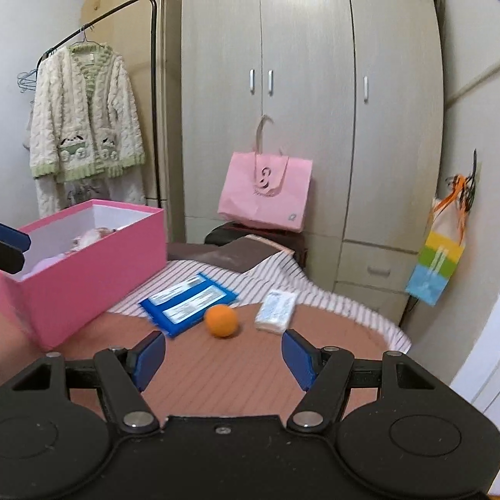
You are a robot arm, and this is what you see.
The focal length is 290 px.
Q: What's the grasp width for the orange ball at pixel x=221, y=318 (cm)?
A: 4.0 cm
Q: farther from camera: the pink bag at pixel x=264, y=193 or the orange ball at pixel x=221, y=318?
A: The pink bag
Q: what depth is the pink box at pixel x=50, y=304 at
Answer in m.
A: 0.312 m
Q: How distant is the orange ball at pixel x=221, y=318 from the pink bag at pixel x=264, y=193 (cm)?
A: 72.3 cm
